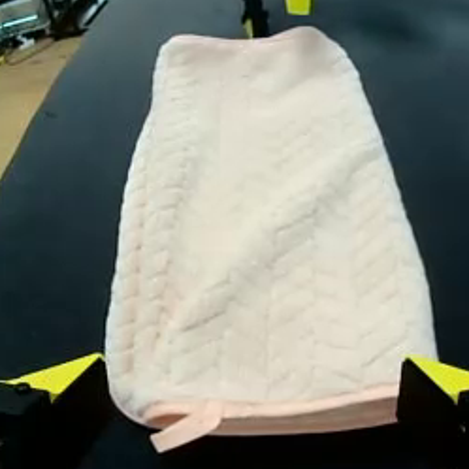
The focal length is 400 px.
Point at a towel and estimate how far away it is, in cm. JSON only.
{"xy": [272, 307], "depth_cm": 22.6}
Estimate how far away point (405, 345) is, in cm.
19.7
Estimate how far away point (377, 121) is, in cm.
34.6
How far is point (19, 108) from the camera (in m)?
1.613
